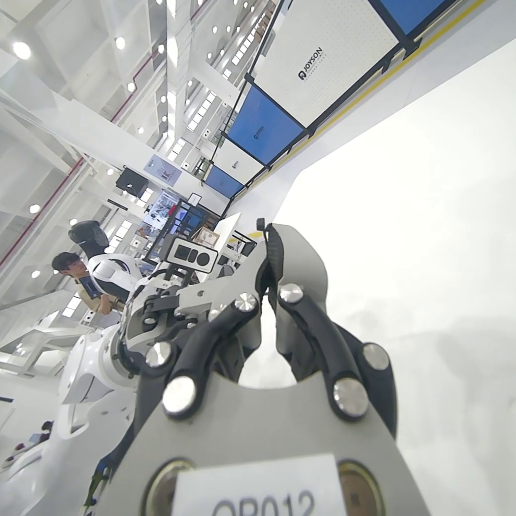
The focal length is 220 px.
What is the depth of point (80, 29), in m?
3.464
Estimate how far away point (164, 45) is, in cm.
477.4
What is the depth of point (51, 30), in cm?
315.3
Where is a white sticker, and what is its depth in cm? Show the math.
Location: (303, 486)
Endpoints: (176, 485), (340, 485)
Apparent size = 340 − 176 = 164 px
Physical size ≈ 3.4 cm
Depth = focal length × physical size ÷ apparent size = 220 × 3.4 ÷ 164 = 4.6 cm
